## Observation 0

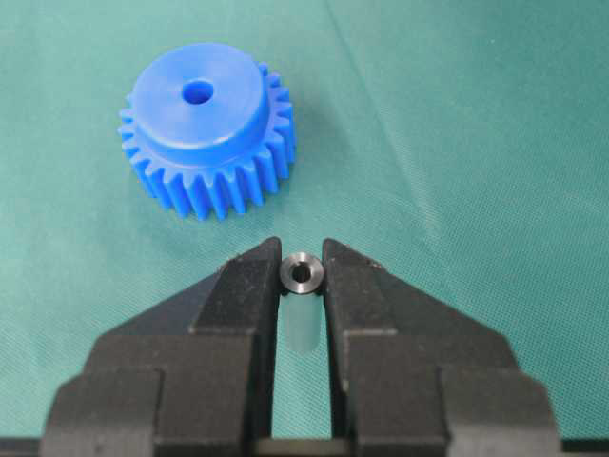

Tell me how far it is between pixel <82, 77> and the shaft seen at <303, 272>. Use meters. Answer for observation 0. 0.24
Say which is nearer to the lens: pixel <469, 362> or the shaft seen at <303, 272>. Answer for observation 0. pixel <469, 362>
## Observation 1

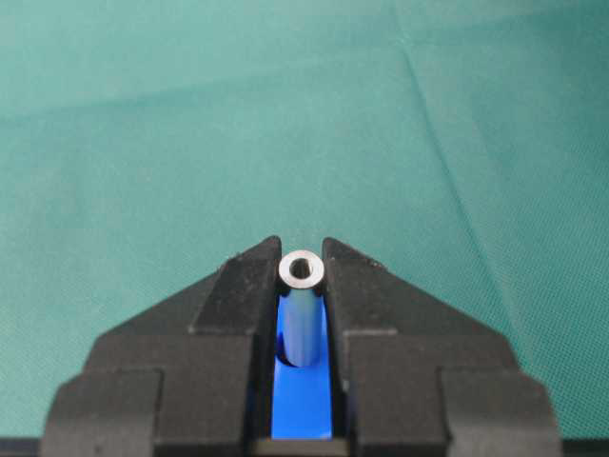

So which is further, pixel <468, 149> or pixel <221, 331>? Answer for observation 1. pixel <468, 149>
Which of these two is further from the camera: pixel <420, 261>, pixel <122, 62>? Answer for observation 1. pixel <122, 62>
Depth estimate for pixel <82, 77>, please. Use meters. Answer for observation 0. 0.34
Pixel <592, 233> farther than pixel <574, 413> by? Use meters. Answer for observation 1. 0.04
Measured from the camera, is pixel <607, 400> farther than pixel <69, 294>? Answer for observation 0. No
